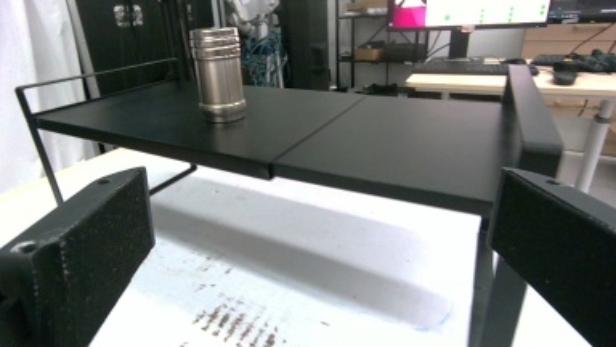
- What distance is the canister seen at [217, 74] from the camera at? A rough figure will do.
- approx. 295 millimetres
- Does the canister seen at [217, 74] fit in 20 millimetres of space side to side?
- no
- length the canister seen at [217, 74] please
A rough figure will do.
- approx. 78 millimetres
